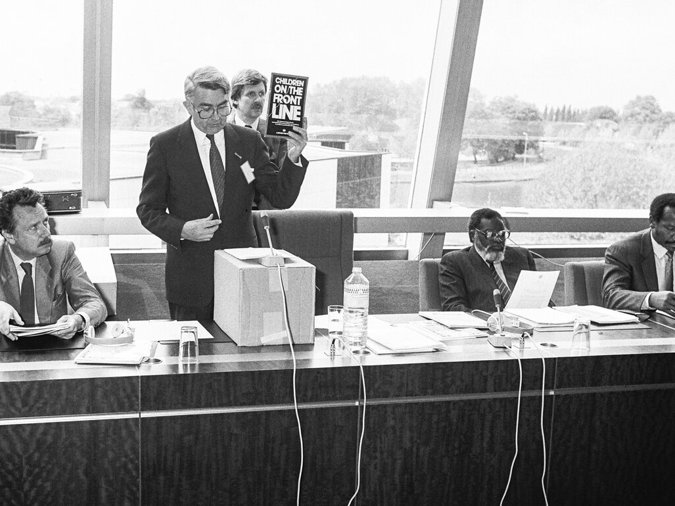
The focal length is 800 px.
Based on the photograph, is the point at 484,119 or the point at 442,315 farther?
the point at 484,119

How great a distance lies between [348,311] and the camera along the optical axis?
8.88 ft

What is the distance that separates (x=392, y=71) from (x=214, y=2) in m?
1.26

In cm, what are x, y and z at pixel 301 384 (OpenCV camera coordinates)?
(-11, 40, 241)

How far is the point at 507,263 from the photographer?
3.71m

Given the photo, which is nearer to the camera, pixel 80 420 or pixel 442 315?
pixel 80 420

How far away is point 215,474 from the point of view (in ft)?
7.74

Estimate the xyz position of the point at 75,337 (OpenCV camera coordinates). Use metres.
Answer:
(-0.88, 0.28, 2.68)

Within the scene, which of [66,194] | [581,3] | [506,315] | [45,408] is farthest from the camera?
[581,3]

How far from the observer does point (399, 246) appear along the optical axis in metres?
5.80

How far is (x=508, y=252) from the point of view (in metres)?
3.75

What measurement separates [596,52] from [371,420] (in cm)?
427

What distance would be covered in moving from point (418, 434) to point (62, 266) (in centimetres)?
147

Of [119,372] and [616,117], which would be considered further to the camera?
[616,117]

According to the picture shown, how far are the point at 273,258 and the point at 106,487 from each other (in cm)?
84

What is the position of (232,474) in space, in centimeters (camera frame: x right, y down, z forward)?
(-31, 66, 237)

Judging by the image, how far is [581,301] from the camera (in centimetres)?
381

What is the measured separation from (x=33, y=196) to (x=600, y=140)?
15.0 ft

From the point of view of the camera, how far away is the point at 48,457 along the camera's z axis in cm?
223

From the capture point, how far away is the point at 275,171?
11.0 ft

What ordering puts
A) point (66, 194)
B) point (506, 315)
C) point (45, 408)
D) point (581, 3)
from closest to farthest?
point (45, 408) → point (506, 315) → point (66, 194) → point (581, 3)

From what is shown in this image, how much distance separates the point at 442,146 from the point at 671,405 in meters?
2.96

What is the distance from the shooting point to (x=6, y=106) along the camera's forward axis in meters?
4.72
